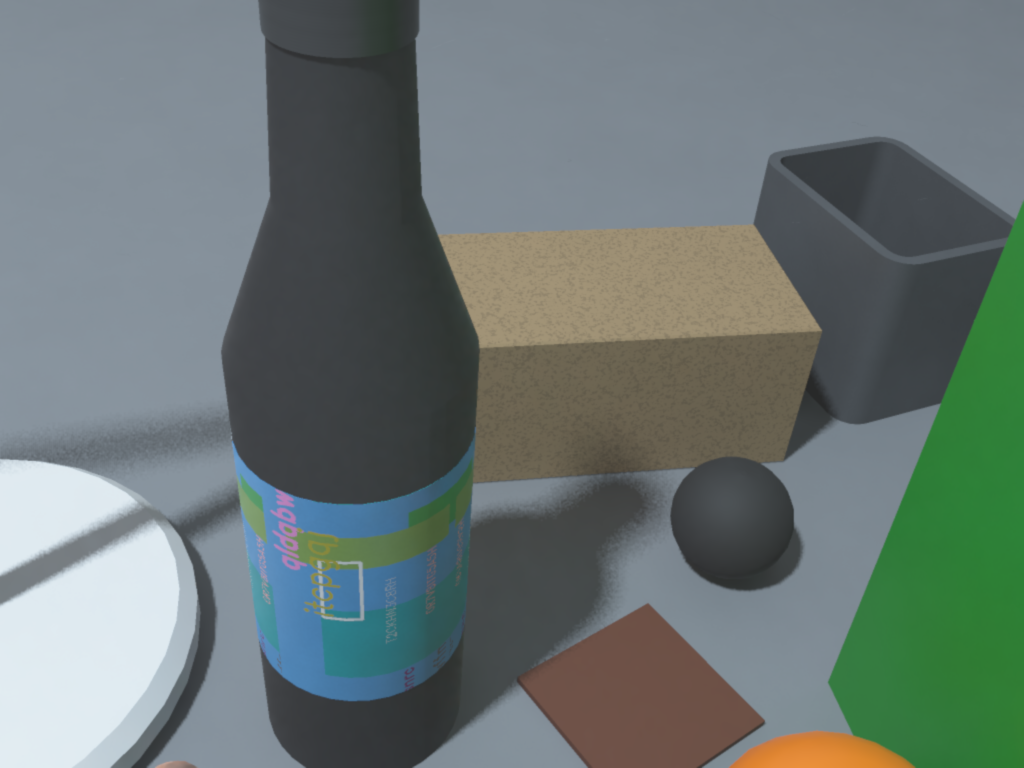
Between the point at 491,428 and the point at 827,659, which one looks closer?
the point at 827,659

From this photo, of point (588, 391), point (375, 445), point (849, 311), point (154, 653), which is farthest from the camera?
point (849, 311)

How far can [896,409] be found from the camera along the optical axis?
18.29 inches

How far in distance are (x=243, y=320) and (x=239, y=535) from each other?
0.568 feet

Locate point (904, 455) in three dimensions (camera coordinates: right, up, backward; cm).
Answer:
(16.1, -2.9, -44.7)

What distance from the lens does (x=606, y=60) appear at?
0.749 meters

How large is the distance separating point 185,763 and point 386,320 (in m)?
0.113

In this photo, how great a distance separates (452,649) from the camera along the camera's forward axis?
30.6cm

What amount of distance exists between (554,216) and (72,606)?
330 millimetres

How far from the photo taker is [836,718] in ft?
1.136

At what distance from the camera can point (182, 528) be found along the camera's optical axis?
0.391 metres

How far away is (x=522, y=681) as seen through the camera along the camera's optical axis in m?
0.346

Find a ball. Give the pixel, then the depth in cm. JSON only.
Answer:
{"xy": [732, 517], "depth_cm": 36.2}

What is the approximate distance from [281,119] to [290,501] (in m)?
0.088

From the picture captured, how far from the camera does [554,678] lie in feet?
1.142

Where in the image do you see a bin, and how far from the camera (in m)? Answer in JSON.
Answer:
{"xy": [874, 290], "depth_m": 0.423}

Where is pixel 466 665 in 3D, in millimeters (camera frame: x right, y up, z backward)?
(-15, -91, -353)

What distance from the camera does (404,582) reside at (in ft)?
0.882

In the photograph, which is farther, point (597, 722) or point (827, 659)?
point (827, 659)
